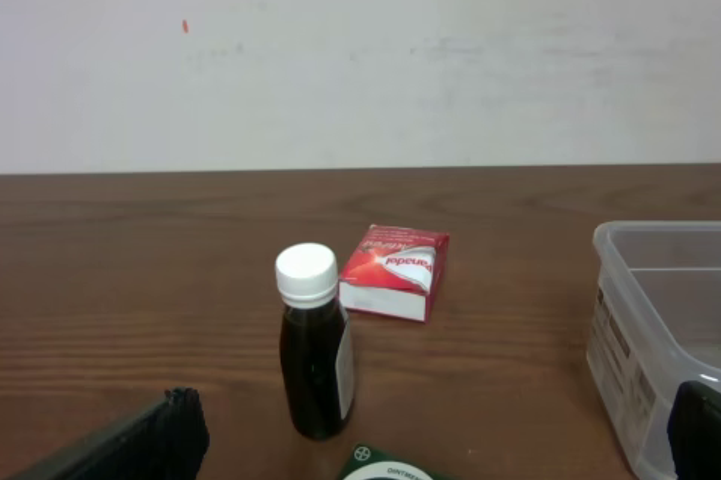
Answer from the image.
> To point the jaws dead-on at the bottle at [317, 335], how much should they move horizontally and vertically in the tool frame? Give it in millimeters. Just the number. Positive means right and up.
[-55, -83]
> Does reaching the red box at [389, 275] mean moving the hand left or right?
left
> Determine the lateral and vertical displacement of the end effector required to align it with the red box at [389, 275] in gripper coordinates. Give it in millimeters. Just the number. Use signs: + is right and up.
[-28, -115]
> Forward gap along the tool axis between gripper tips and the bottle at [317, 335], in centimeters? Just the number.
13.1
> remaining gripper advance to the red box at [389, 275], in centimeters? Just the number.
24.5
